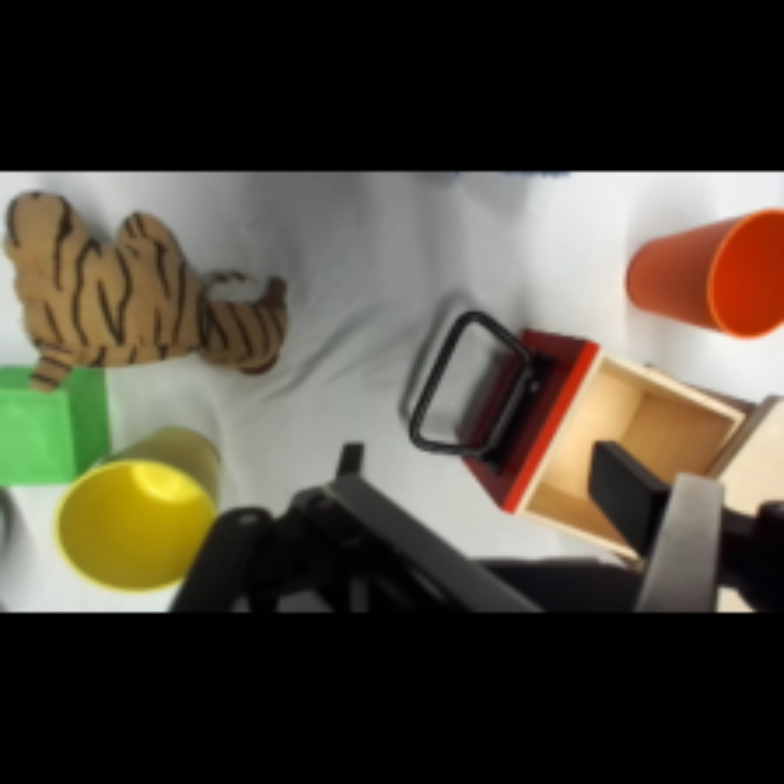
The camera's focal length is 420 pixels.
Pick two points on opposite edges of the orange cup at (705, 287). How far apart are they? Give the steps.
Actual size ≈ 6.4 cm
Endpoints: (705, 229), (705, 327)
Size in pixels = 327 − 229 = 98 px
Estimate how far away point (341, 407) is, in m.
0.32
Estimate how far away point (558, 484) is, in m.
0.37
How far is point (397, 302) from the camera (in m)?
0.30
